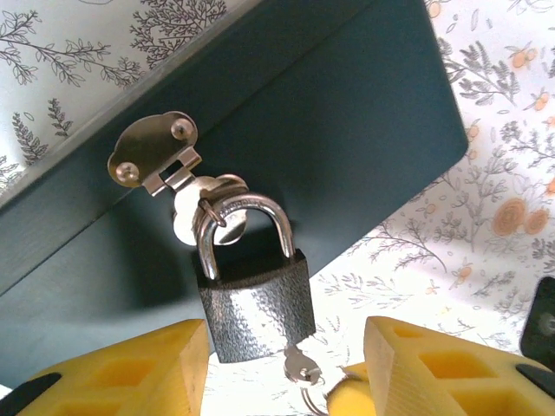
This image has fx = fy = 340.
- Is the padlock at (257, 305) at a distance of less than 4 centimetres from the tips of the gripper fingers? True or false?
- true
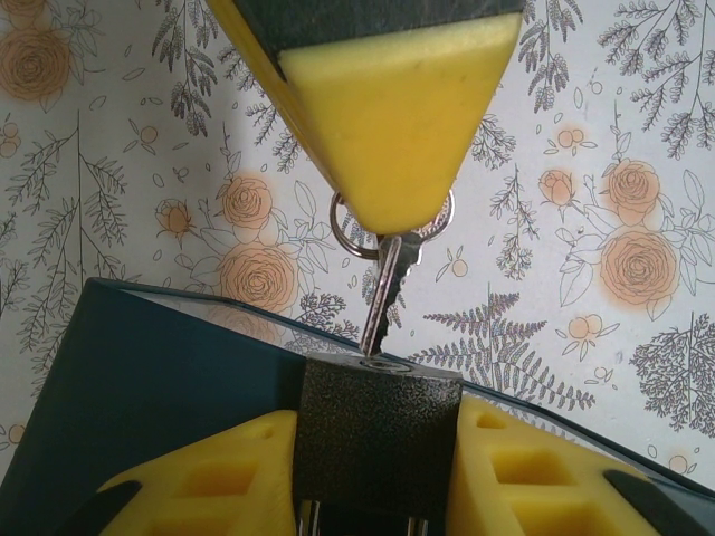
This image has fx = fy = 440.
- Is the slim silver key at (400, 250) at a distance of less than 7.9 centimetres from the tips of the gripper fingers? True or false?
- true
